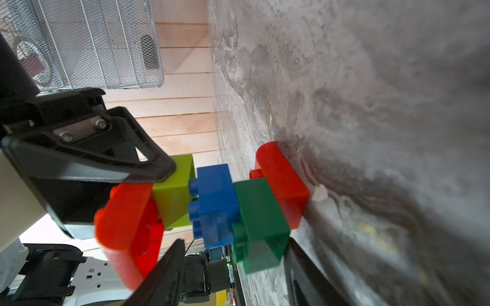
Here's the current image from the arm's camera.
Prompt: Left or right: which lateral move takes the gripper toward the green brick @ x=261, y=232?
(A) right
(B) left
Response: A

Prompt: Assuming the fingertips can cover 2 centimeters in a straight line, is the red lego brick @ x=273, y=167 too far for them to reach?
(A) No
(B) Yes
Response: B

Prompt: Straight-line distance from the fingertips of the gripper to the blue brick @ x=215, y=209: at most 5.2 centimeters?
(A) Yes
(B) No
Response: A

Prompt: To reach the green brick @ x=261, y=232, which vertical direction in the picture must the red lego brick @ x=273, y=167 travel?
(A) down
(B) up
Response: A

